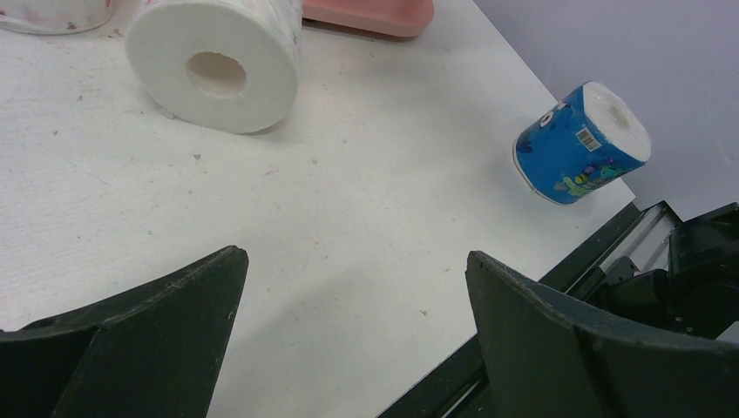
Seen from the camera, of the spot at x=194, y=190 and the spot at x=364, y=81 the further one is the spot at x=364, y=81.
Seen from the camera, of the spot at x=78, y=391 and the spot at x=125, y=138 the further one is the spot at x=125, y=138.
Seen from the camera, of the spot at x=142, y=301 and the spot at x=479, y=128 the further one is the spot at x=479, y=128.
The distance between the camera and the spot at x=614, y=48 comes out to 57.9 cm.
The spot at x=614, y=48 and the spot at x=125, y=138 are 67.1 cm apart.
The 3D distance between the spot at x=479, y=128 and the spot at x=194, y=190 comes to 34.2 cm.
